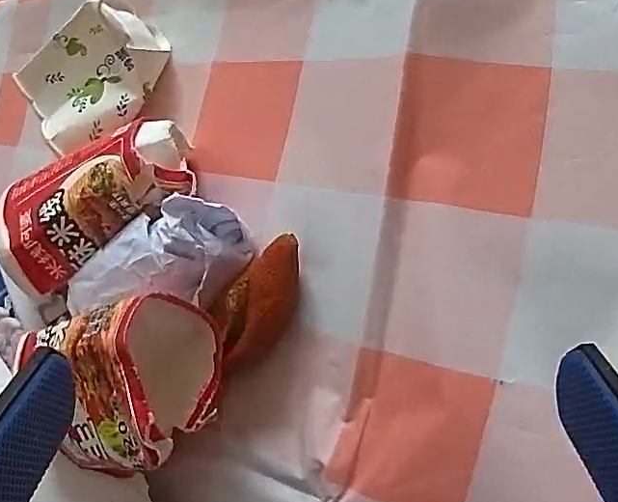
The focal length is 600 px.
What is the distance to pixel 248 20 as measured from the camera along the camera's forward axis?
27.3cm

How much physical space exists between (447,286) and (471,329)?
0.059 feet

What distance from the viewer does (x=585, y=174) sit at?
184 millimetres

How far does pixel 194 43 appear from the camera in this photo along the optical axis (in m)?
0.293

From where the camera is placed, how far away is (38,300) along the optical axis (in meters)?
0.278

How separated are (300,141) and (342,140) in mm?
21

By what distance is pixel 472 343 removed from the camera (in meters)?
0.197

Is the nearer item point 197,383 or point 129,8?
point 197,383

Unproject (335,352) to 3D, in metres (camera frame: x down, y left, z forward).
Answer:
(0.039, -0.010, 0.226)

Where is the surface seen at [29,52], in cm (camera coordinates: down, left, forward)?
(-14.1, 20.6, 38.4)

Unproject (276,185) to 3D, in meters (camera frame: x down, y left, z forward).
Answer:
(-0.028, 0.014, 0.252)

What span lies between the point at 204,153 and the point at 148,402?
136 millimetres

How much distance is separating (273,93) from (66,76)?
0.130 m

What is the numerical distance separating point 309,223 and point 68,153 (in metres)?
0.119

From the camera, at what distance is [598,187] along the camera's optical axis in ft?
0.592

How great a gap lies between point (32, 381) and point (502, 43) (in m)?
0.190

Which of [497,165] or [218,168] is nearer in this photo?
[497,165]

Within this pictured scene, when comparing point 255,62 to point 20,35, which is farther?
point 20,35

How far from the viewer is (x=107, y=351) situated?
0.180 meters

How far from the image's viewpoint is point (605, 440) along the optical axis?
93 mm

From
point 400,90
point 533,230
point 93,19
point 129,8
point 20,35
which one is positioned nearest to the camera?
point 533,230

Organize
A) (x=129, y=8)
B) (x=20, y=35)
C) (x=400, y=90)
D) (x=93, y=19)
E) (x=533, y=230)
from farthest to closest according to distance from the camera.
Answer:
1. (x=20, y=35)
2. (x=129, y=8)
3. (x=93, y=19)
4. (x=400, y=90)
5. (x=533, y=230)

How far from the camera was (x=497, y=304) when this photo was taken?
0.640ft
